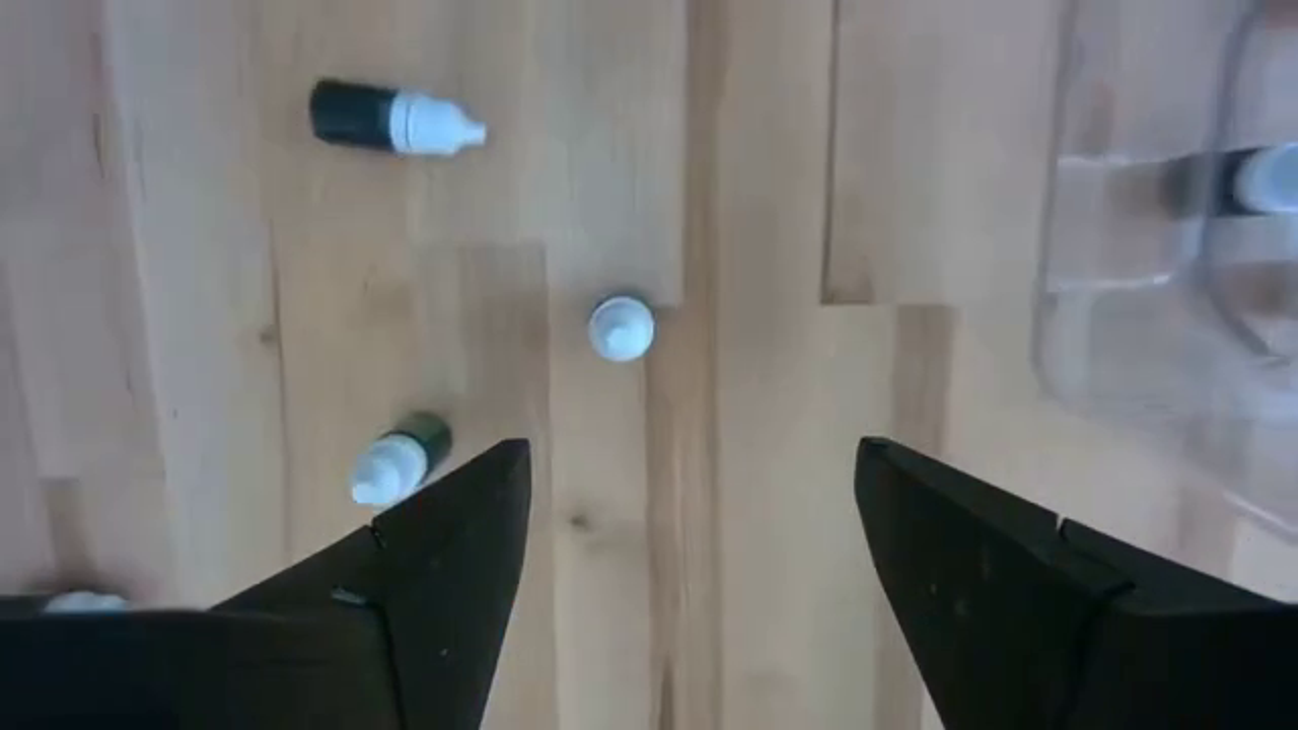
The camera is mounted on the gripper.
What's the depth to the small upright bottle near 621,327? Measure in mm.
approximately 171 mm
I need the width of the small upright bottle near 621,327. Measure in mm.
approximately 18 mm
